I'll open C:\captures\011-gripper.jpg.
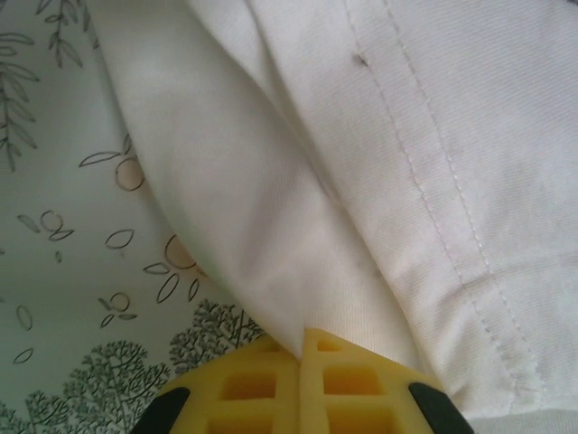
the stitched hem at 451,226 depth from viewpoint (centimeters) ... 8.6
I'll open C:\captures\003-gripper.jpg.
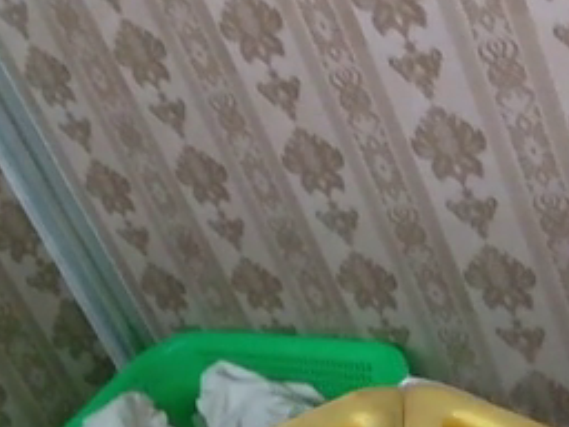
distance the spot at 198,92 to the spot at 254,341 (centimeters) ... 29.0
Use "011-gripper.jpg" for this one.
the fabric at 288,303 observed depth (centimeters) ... 9.0
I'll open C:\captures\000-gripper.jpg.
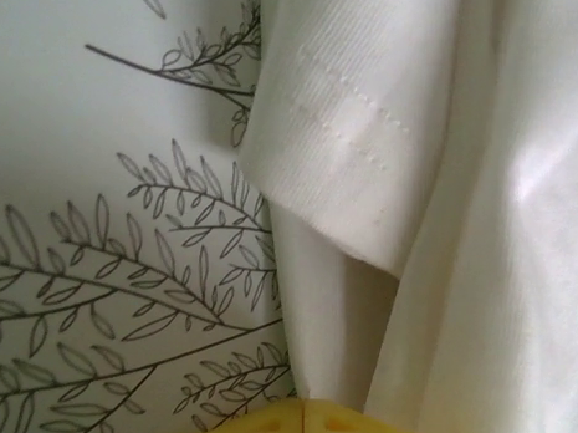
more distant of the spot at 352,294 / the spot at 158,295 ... spot at 352,294
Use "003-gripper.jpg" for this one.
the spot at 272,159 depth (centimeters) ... 81.3
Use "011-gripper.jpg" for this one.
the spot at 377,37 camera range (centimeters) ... 8.0
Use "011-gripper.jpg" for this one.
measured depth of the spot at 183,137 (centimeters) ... 8.6
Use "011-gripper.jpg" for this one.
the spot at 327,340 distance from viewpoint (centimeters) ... 8.3
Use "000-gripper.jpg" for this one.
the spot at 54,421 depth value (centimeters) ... 6.4
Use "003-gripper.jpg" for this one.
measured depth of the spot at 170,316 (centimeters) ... 105.1
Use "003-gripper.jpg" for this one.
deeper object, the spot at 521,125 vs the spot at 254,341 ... spot at 254,341
